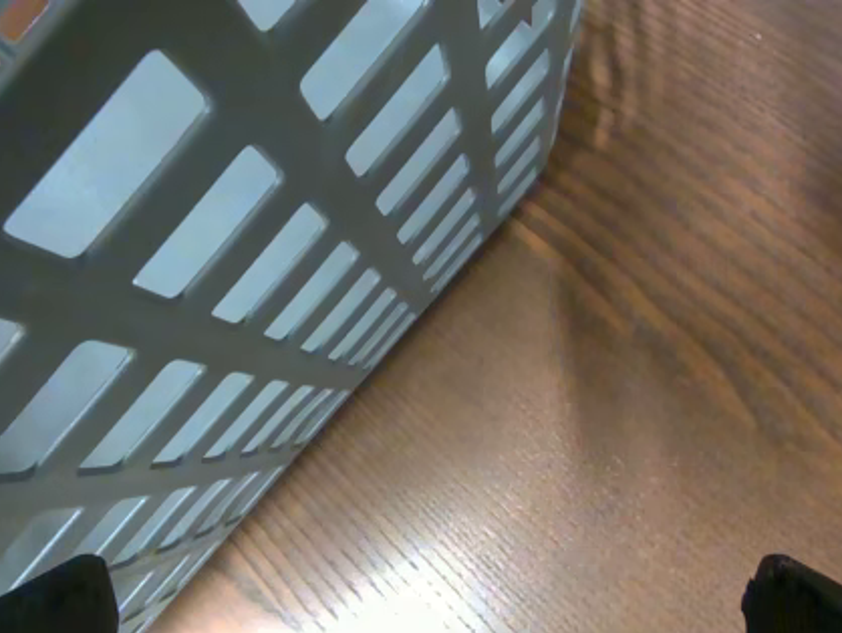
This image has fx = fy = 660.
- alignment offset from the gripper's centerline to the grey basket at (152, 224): left: 3.4 centimetres, then up: 5.1 centimetres
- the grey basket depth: 8.4 centimetres
